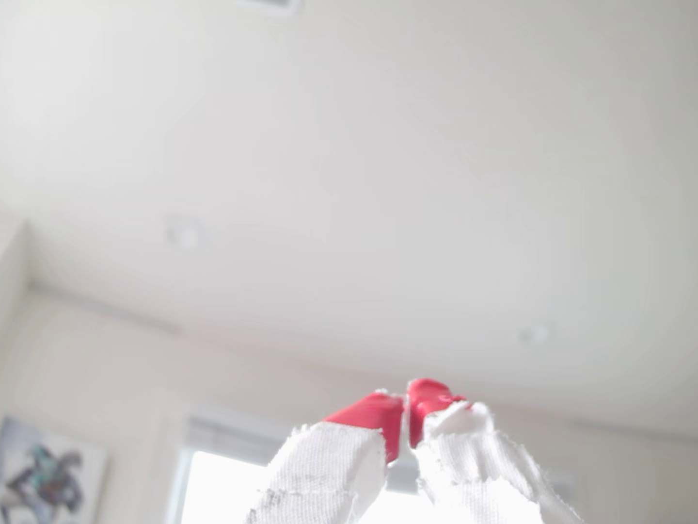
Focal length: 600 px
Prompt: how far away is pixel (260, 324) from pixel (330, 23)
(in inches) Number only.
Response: 12.2

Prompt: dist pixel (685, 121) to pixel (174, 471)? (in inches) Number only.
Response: 20.8

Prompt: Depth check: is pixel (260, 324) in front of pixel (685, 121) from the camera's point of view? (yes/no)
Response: No.

